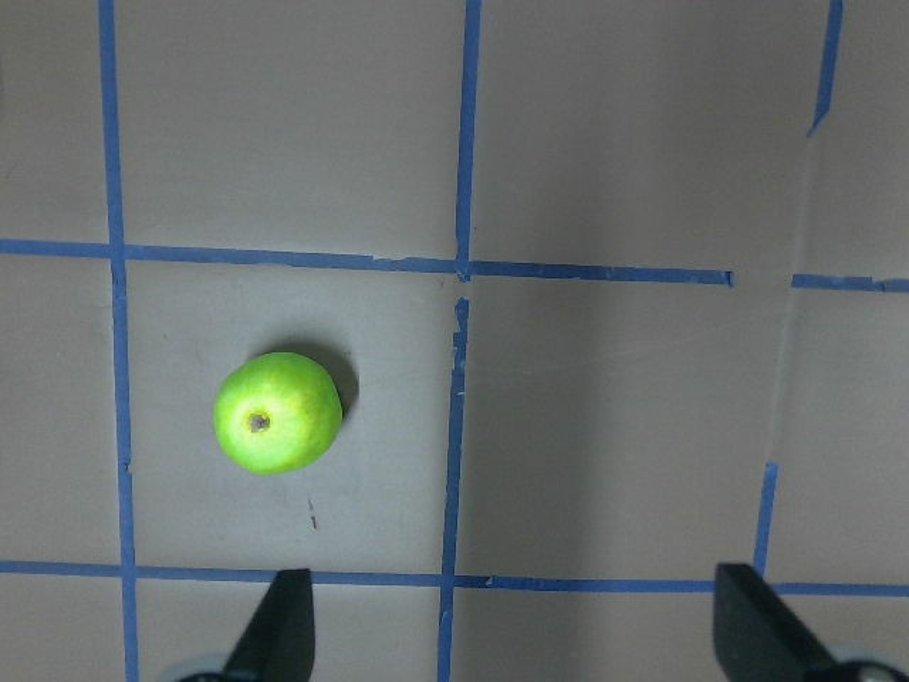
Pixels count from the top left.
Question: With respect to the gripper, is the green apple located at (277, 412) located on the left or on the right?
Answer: left

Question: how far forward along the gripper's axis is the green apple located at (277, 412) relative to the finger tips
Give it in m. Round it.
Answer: 0.25

